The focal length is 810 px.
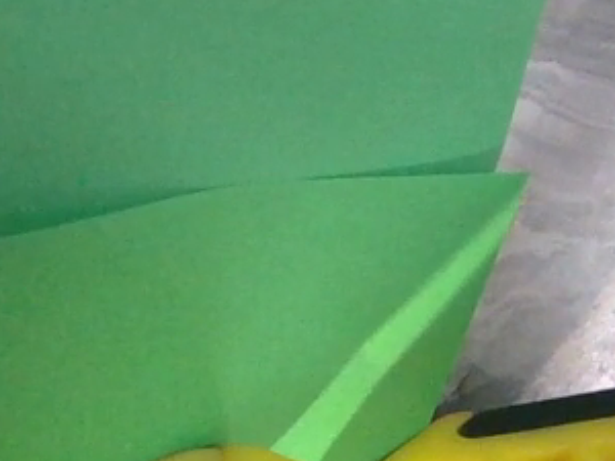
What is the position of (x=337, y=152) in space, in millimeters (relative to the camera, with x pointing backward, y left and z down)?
(-91, -3, -9)

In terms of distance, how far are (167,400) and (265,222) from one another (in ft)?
0.07

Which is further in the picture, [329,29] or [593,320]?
[593,320]

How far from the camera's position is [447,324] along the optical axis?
0.12 metres

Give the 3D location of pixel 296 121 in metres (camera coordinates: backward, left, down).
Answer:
(-0.084, 0.001, -0.011)

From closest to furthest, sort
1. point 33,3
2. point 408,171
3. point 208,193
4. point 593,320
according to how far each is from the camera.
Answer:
point 33,3 < point 208,193 < point 408,171 < point 593,320

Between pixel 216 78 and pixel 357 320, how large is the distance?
0.04 metres

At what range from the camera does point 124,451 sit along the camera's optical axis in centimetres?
8.1

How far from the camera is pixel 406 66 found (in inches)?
3.73

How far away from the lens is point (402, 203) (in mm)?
102

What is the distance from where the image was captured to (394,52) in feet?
0.30

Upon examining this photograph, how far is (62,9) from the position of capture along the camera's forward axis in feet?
0.20

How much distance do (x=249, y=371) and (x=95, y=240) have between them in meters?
0.03

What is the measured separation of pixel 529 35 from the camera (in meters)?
0.11

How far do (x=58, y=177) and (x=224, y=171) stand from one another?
0.02 m

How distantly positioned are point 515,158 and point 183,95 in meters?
0.07

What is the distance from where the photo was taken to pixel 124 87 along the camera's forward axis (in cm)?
6.7

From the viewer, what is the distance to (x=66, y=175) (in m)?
0.07

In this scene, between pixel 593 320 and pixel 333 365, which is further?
pixel 593 320

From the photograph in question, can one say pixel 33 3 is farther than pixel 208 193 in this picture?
No

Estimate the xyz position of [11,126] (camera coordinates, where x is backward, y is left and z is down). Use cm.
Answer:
(-6.0, 2.3, -0.8)

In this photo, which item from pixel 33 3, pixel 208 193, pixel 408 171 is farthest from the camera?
pixel 408 171

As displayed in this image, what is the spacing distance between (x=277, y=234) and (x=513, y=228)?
5.9 centimetres
